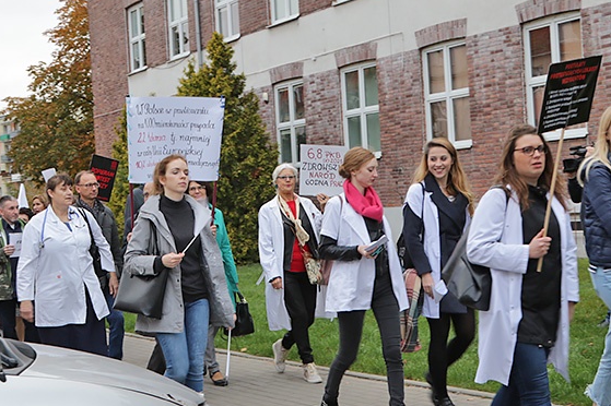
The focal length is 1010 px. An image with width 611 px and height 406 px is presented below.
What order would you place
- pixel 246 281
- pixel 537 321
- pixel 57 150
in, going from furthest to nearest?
pixel 57 150 > pixel 246 281 > pixel 537 321

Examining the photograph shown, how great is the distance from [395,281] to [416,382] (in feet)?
6.60

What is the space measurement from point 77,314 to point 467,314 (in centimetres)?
305

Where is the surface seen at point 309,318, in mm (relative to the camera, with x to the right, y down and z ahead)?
(43, 1156, 10139)

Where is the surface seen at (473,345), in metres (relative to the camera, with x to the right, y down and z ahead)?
(1.76, 1.50, 10.66)

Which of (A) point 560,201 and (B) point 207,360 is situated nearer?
(A) point 560,201

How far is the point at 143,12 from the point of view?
30.9 m

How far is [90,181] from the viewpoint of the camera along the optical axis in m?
10.5

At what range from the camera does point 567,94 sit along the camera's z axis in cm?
662

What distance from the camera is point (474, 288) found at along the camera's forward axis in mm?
5794

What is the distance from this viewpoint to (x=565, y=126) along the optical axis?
647cm

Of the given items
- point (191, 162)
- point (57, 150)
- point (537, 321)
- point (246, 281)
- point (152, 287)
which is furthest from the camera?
point (57, 150)

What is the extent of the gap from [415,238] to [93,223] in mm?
2796

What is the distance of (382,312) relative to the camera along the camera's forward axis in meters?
7.59

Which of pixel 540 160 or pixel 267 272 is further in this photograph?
pixel 267 272

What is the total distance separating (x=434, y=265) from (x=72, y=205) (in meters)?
3.10

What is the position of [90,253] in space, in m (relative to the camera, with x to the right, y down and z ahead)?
(-1.80, 0.43, 8.43)

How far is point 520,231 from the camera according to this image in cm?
582

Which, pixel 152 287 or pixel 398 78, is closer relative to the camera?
pixel 152 287

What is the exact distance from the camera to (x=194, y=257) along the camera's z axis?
7.58 meters

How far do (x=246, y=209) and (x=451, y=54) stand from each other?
6.24m

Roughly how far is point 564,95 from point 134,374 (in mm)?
3429

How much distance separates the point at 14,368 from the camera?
4.41 m
